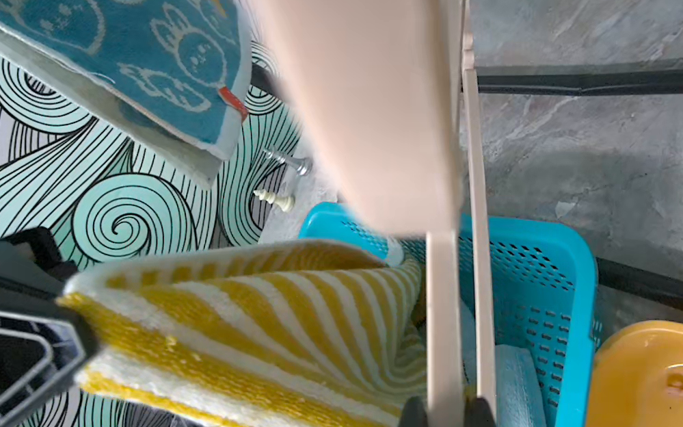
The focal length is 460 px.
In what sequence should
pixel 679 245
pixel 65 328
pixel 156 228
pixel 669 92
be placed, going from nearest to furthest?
pixel 65 328
pixel 679 245
pixel 669 92
pixel 156 228

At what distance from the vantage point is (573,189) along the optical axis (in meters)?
0.393

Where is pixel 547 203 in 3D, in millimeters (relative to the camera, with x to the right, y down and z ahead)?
(197, -8, 411)

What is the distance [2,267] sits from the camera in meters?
0.204

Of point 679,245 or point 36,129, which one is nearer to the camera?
point 679,245

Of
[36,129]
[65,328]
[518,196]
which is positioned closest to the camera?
[65,328]

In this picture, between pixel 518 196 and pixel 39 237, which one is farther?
pixel 518 196

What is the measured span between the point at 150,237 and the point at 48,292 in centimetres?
66.7

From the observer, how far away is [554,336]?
0.370 m

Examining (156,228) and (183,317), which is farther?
(156,228)

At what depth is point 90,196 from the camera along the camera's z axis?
0.773 meters

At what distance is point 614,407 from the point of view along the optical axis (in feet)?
0.982

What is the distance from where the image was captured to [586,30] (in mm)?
423

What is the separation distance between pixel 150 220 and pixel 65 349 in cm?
67.0

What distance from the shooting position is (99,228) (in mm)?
790

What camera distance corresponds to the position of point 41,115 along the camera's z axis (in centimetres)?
72.0

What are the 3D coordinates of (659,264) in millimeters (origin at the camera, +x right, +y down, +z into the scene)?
(243, 38, 317)

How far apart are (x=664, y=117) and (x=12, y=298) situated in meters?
0.423

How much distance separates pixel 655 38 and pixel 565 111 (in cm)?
10.2

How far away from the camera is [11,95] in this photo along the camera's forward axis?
69.9 centimetres

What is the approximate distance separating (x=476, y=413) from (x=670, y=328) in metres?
0.234

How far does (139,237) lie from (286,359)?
69.3cm

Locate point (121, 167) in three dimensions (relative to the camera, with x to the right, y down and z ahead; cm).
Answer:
(-32.2, -7.1, 78.4)
